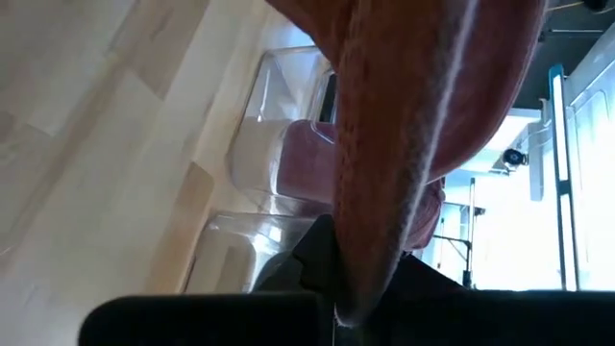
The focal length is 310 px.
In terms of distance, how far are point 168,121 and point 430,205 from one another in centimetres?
31.0

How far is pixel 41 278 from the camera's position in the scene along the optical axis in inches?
5.23

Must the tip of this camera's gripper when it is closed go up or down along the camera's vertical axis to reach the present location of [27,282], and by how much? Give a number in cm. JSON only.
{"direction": "down", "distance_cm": 2.6}

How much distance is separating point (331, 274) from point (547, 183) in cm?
440.0

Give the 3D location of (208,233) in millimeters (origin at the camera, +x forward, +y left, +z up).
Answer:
(253, 86, -48)

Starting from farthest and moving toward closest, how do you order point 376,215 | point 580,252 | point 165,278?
point 580,252
point 165,278
point 376,215

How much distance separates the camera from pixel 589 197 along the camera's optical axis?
3.13 metres

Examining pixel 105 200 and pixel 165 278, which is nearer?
pixel 105 200

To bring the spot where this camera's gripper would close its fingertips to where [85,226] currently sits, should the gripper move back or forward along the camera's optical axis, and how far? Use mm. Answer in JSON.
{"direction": "forward", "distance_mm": 39}

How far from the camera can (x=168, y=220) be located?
0.20 metres

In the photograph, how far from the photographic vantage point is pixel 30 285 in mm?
128

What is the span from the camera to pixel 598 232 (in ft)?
9.72

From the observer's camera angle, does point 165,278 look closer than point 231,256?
Yes

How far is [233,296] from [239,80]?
25.9 cm

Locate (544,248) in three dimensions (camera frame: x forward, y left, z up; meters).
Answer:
(3.443, -2.574, -0.831)

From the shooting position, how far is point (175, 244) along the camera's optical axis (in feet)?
0.71

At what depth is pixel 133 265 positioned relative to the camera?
181 mm

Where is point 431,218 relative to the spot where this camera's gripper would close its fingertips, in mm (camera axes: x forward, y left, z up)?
(269, -133, -36)

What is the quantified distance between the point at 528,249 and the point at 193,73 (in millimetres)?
4251

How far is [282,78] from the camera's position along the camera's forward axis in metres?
0.36

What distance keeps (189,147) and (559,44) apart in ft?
14.54

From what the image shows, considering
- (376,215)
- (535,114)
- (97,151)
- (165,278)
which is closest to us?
(376,215)

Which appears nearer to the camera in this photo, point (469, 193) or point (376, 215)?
point (376, 215)

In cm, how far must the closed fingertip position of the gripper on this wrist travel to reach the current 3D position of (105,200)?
12.6

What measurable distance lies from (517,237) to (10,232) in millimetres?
4306

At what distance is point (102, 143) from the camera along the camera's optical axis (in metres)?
0.15

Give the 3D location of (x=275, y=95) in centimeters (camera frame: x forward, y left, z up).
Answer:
(34.5, 4.2, 8.6)
